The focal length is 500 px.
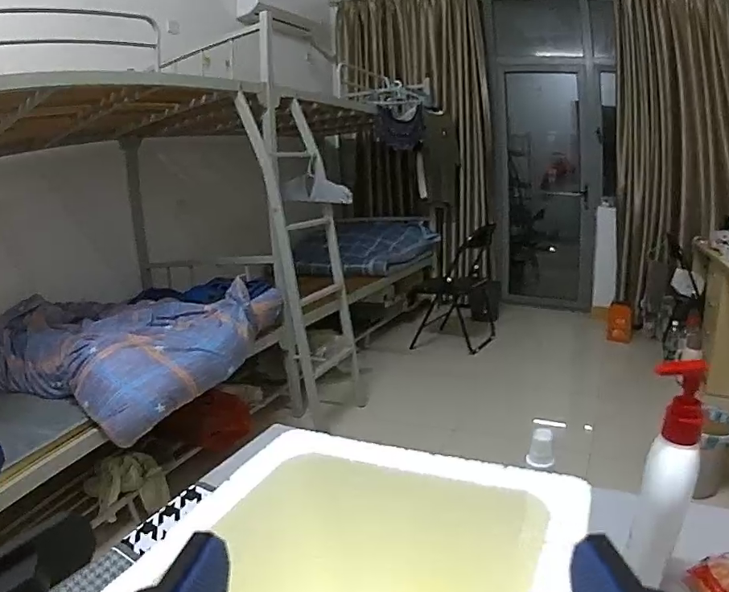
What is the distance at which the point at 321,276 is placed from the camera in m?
3.031

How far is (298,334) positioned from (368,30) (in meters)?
3.133

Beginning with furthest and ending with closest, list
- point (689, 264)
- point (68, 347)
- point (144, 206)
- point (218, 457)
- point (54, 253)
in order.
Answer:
point (689, 264) → point (144, 206) → point (54, 253) → point (218, 457) → point (68, 347)

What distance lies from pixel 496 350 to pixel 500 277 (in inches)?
45.92

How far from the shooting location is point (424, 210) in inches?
152.50

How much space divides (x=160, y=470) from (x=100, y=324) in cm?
57.1

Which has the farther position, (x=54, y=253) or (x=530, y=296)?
(x=530, y=296)

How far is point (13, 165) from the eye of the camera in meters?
1.823

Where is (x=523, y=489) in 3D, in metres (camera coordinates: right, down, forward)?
(0.074, 0.088, 0.208)

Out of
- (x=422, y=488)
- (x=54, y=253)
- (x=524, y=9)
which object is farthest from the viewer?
(x=524, y=9)

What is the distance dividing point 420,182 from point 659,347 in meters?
1.995

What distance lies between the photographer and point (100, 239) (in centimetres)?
230.5

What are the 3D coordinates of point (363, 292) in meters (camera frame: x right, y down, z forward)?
(-0.007, -0.021, 2.868)

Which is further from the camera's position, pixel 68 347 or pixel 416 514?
pixel 68 347

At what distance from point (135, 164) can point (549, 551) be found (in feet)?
9.138

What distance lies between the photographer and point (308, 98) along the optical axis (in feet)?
7.325

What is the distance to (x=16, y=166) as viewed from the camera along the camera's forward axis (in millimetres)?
1842

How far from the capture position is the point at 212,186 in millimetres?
3010

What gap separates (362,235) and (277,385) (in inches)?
61.74

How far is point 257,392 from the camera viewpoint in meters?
2.274

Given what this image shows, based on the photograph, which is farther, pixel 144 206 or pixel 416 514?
pixel 144 206

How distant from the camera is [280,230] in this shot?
187.4cm

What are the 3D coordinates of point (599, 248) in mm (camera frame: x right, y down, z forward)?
(1751, -423, 3455)
